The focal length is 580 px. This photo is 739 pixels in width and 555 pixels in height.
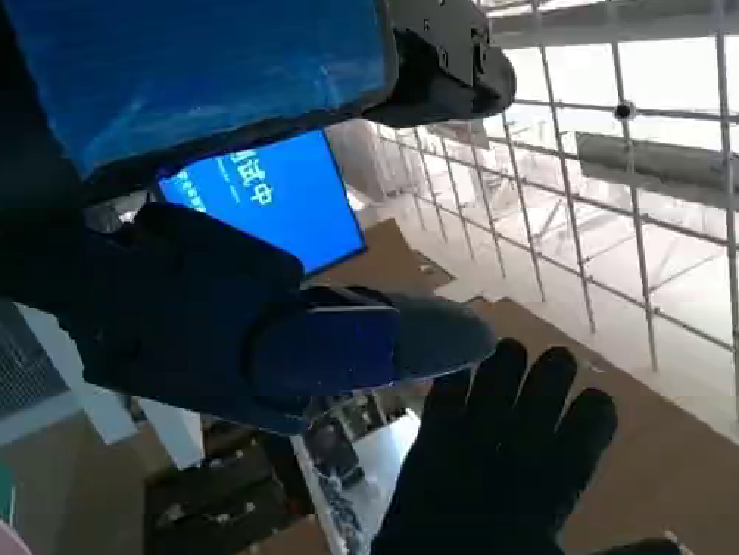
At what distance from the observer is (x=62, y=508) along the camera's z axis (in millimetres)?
2136

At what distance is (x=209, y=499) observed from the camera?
2.888 meters

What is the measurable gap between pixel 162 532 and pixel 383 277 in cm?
204.2

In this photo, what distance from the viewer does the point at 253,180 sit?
1.190m

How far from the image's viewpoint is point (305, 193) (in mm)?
1234

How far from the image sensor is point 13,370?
1239 millimetres

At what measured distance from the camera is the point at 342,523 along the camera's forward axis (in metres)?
2.891

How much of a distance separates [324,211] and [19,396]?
0.743 m

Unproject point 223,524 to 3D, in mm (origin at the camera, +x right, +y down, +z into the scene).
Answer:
(-670, 1136, 2716)

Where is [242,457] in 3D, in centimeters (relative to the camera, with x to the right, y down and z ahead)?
(-67.7, 95.9, 315.1)

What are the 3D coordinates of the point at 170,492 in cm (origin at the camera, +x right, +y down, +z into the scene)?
(-100.2, 108.1, 298.3)

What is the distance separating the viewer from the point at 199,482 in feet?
9.890

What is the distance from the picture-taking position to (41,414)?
1252mm

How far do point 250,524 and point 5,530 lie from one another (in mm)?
2608

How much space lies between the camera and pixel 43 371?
1.247 metres
